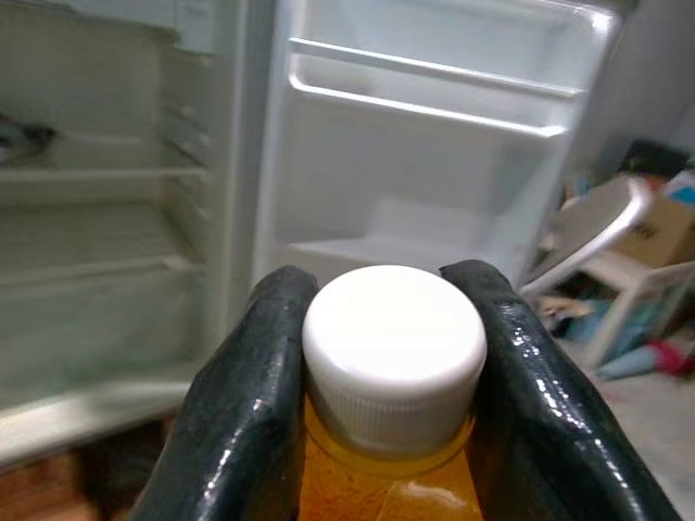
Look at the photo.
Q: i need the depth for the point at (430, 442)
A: 67 mm
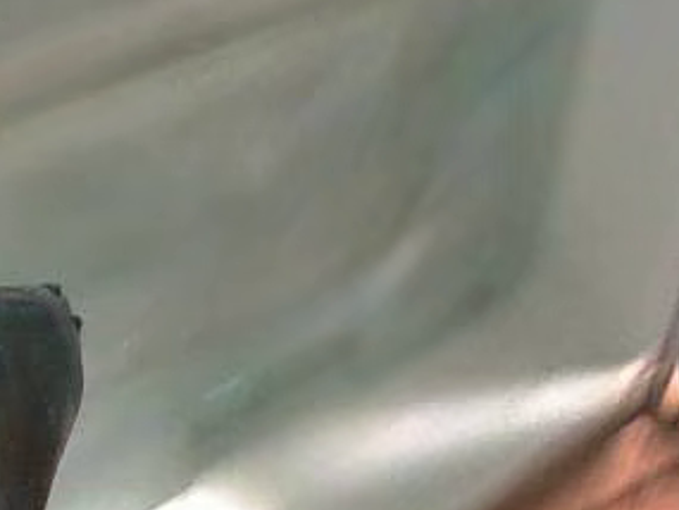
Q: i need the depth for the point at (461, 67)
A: 391 mm
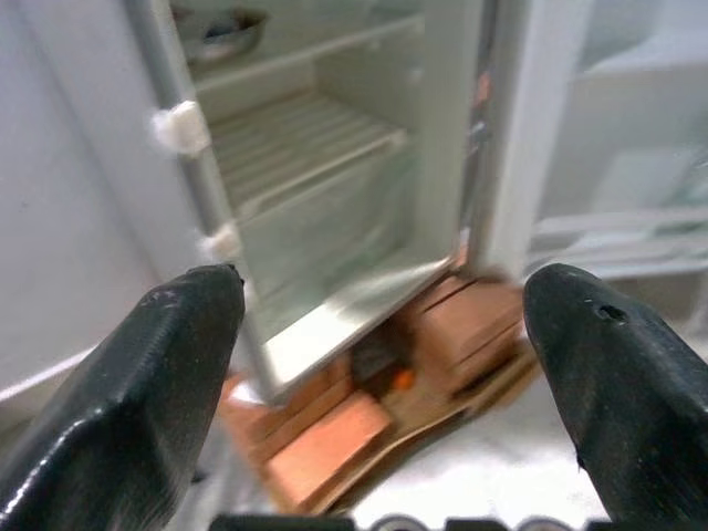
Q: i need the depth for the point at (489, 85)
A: 627 mm
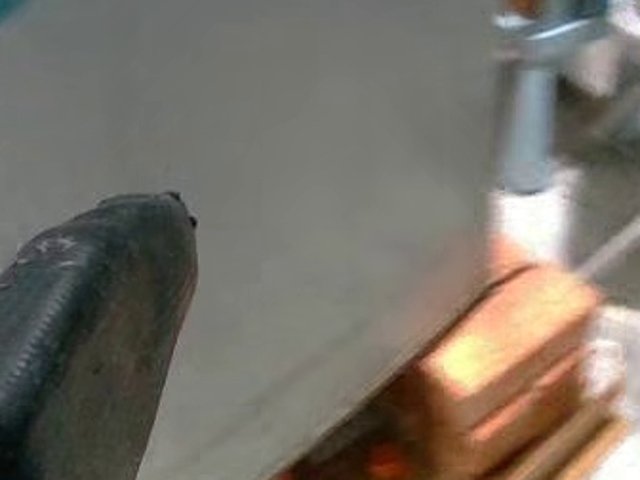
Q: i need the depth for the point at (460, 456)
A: 867 mm
